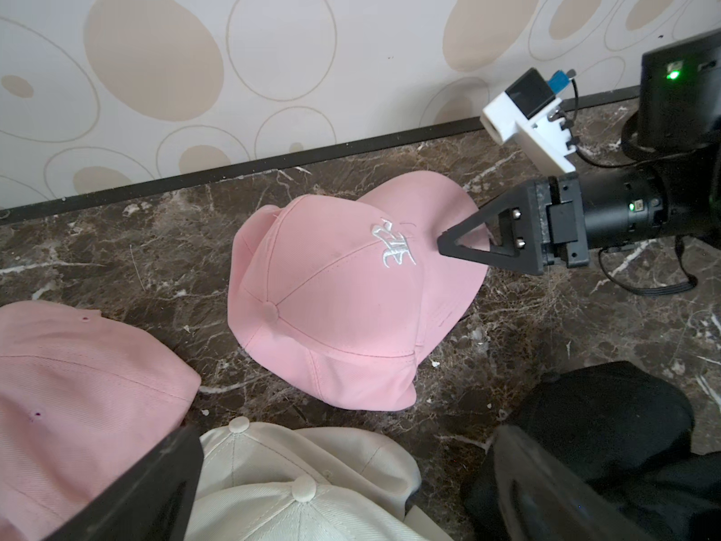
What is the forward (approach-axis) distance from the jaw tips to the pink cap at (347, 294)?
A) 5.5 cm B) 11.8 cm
B
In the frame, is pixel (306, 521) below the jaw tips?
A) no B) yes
B
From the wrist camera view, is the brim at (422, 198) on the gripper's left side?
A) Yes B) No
B
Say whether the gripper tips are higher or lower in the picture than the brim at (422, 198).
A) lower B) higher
A
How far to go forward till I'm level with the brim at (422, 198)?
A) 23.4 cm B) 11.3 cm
A
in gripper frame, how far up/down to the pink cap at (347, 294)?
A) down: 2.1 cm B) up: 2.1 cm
A
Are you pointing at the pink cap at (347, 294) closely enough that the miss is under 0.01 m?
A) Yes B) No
B
